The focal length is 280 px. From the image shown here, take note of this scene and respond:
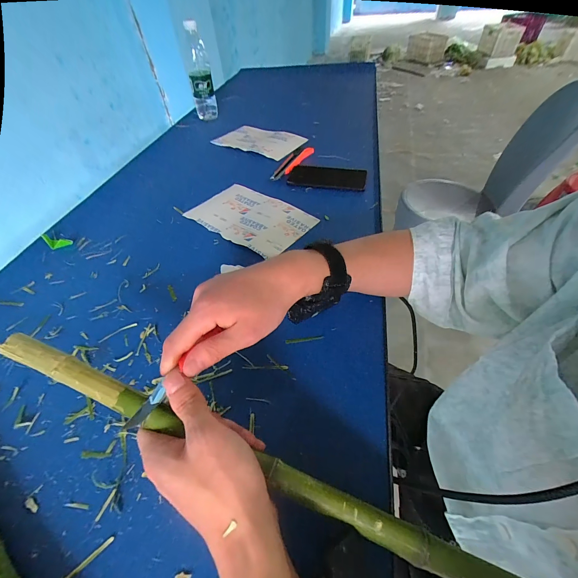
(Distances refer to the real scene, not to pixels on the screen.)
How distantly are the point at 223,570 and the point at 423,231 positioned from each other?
363mm

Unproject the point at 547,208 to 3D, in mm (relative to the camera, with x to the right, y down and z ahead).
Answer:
(241, -75, 260)

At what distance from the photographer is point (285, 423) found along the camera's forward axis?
11.39 inches

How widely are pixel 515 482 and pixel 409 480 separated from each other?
0.619 ft

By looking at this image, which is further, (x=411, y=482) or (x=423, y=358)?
(x=423, y=358)

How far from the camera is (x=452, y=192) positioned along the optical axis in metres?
1.302

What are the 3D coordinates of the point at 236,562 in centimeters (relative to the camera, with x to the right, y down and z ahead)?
(-3.1, 16.4, 16.7)

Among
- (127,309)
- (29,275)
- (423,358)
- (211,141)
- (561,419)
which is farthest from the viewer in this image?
(423,358)

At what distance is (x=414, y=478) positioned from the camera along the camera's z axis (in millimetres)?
414

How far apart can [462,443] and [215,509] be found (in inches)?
14.10

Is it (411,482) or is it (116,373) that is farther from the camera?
(411,482)

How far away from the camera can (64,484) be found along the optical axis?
0.262 metres

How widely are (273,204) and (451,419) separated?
0.463 metres

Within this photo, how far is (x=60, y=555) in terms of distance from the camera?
8.98 inches

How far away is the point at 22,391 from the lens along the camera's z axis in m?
0.323

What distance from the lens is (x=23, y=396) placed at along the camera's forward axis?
320 millimetres

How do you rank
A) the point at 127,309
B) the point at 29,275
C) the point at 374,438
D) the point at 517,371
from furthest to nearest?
the point at 29,275, the point at 127,309, the point at 517,371, the point at 374,438

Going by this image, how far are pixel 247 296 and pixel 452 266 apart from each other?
24.6 centimetres

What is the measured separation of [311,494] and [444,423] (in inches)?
11.98

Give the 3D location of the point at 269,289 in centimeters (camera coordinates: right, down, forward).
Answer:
(-1.9, 0.1, 26.4)

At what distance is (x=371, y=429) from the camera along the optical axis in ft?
0.955

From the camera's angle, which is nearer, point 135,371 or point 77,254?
point 135,371

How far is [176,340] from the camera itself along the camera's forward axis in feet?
0.813
